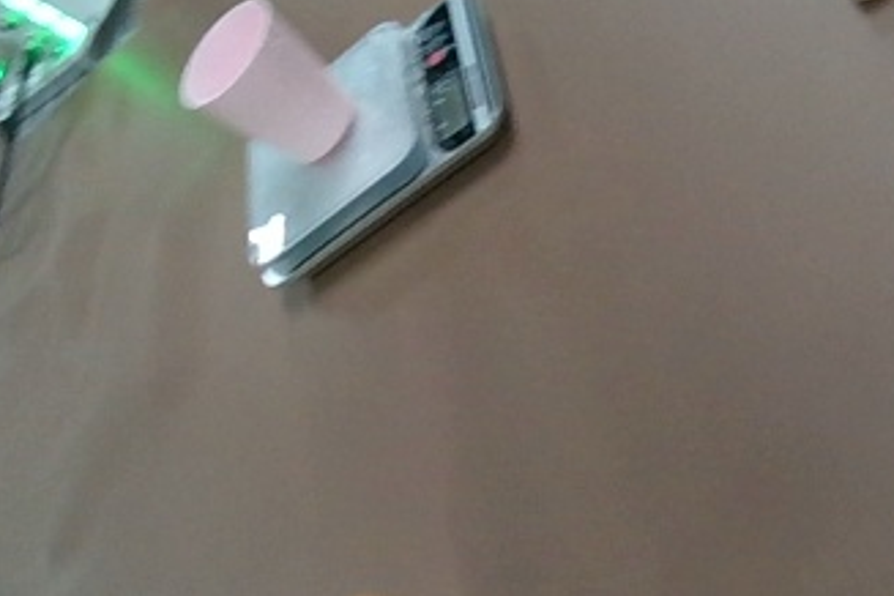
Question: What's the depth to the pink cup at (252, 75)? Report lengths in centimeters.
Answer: 61.4cm

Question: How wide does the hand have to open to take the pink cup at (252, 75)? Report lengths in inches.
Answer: 2.6in

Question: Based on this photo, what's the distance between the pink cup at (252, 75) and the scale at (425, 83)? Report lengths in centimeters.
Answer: 11.3cm

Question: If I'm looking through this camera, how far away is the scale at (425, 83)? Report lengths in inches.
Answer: 26.8in

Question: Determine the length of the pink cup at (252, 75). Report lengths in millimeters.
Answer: 103mm

